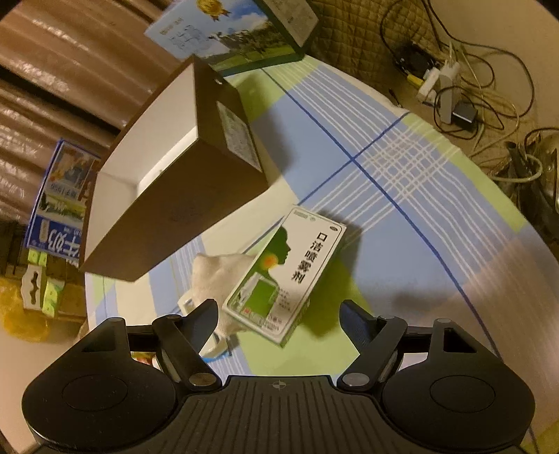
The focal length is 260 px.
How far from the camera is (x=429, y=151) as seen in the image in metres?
0.22

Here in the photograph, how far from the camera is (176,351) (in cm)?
7.0

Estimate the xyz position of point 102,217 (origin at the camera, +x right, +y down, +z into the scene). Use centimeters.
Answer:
(-36.1, -5.1, 44.6)

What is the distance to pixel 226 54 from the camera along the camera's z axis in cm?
39.3

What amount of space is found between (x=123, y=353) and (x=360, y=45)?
0.74 m

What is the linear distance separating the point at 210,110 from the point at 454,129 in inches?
22.30

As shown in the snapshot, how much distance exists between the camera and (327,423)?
43mm

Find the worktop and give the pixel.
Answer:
[401, 182]

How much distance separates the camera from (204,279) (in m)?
0.24

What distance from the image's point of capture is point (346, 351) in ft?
0.73

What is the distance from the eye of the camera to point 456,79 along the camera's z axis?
380mm

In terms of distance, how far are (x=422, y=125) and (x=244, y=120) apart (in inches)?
9.92

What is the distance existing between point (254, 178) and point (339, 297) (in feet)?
0.54

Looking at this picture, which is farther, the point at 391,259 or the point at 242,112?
the point at 242,112

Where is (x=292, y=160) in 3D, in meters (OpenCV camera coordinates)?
(0.017, -0.101, 0.314)

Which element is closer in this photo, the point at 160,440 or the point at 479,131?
the point at 160,440

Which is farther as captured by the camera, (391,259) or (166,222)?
(166,222)

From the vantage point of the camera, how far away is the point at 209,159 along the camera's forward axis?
250mm

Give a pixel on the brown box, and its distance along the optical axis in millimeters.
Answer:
(182, 195), 284 millimeters
